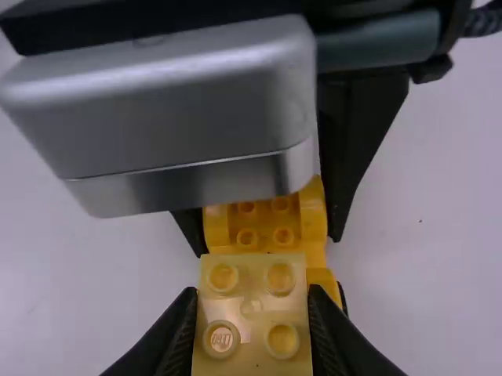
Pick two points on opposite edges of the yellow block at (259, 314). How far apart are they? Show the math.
Physical span ≈ 3.0 cm
Edge pixels: (197, 314), (307, 314)
Span in pixels = 307 − 197 = 110 px
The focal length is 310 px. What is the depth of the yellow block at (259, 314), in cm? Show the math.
Distance = focal length × physical span ÷ span in pixels = 310 × 3.0 ÷ 110 = 8.5 cm
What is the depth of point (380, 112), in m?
0.10
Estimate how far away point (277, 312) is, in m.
0.08
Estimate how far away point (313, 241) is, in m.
0.13
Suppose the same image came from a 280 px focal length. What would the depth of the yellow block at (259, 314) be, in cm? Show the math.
Distance = focal length × physical span ÷ span in pixels = 280 × 3.0 ÷ 110 = 7.6 cm
